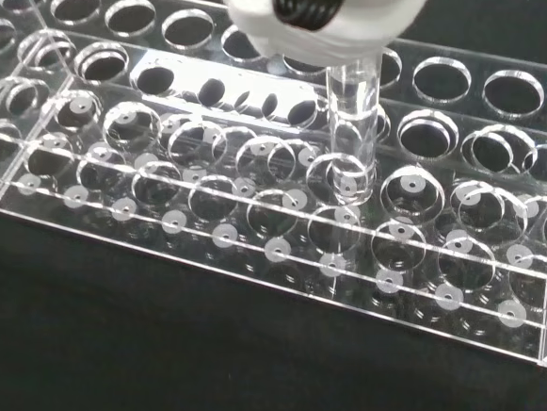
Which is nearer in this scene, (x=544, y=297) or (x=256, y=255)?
(x=544, y=297)

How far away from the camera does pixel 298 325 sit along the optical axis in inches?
8.96

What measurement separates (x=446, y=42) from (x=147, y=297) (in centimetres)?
19.8

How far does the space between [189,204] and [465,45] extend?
167 mm

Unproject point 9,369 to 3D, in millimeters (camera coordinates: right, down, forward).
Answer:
(-101, 63, 226)

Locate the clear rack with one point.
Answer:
(264,219)

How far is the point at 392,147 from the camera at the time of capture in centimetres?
21.0

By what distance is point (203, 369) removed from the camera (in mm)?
221

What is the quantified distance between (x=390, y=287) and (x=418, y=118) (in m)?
0.070

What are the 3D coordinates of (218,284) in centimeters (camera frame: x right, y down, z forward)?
(-2.3, 3.3, 23.8)

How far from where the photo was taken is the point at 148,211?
24.7cm

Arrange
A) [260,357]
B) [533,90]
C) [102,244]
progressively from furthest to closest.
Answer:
1. [102,244]
2. [260,357]
3. [533,90]

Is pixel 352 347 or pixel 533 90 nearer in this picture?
pixel 533 90

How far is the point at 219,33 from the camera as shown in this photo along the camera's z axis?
0.725 feet

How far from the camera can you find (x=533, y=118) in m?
0.192

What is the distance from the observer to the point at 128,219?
0.829 ft

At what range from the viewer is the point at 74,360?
0.226m

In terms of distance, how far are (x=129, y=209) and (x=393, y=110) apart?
0.119m
